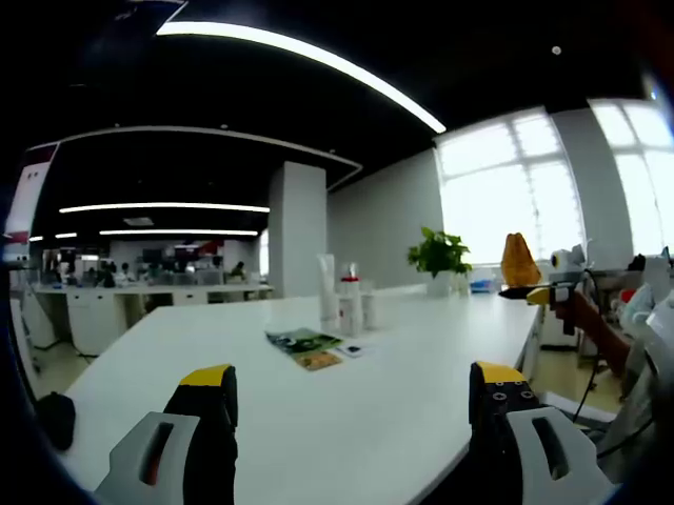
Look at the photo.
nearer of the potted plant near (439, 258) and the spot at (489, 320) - The spot at (489, 320).
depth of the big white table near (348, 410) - 20cm.
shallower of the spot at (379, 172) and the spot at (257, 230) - The spot at (379, 172).
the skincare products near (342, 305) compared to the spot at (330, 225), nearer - The skincare products near (342, 305).
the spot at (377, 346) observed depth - 41cm.
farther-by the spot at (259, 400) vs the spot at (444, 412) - 4cm.
